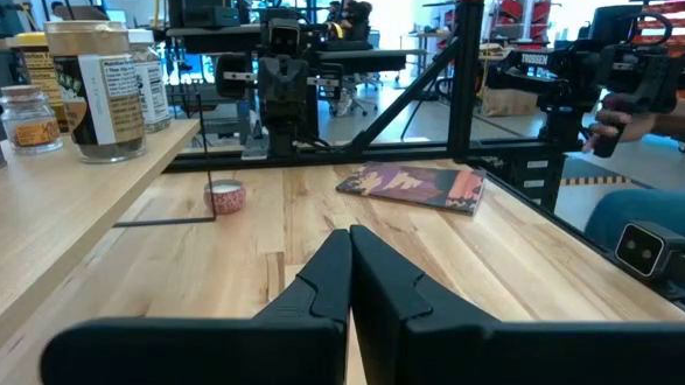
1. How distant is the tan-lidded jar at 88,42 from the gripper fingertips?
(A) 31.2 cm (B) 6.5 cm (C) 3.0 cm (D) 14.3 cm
(A)
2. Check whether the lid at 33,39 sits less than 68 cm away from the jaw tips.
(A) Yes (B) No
(A)
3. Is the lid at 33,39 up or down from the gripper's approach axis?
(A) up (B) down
(A)
